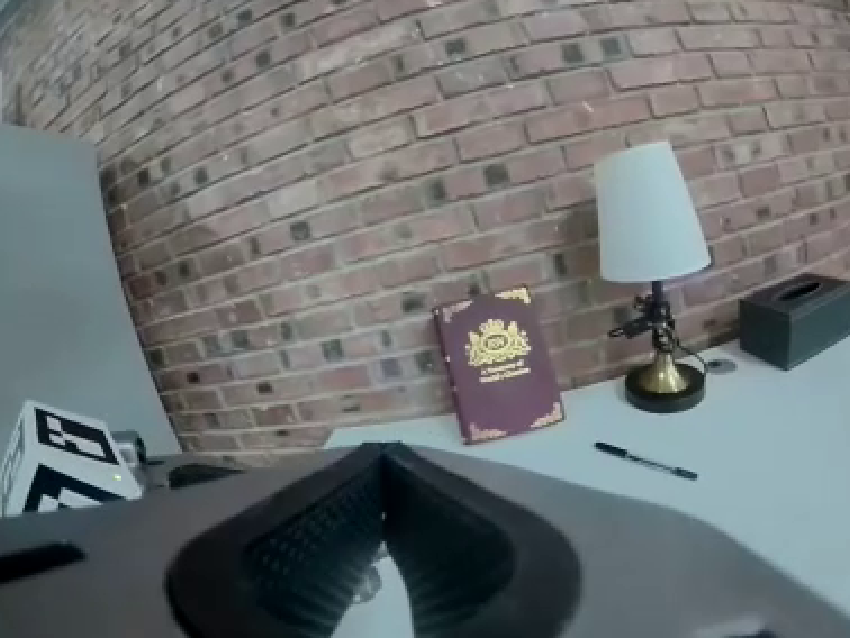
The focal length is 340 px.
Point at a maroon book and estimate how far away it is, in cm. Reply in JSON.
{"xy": [500, 369], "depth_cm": 48.9}
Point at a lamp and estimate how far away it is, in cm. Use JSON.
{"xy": [650, 234], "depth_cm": 36.5}
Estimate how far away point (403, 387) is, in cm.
62.0
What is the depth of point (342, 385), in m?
0.643
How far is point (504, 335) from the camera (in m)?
0.503
